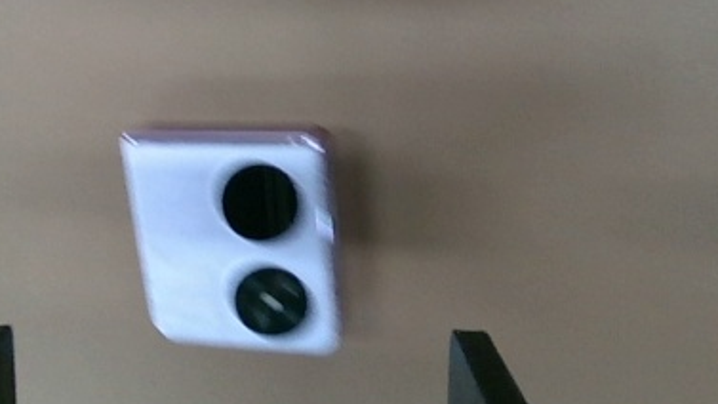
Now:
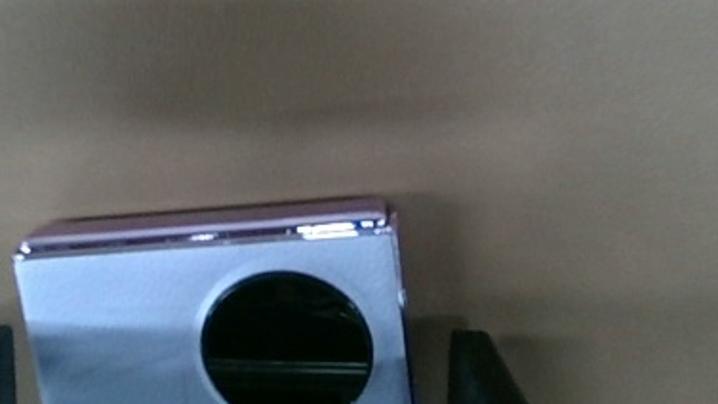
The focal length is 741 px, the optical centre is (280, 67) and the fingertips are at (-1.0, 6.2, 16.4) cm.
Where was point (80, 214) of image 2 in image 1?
[160, 117]
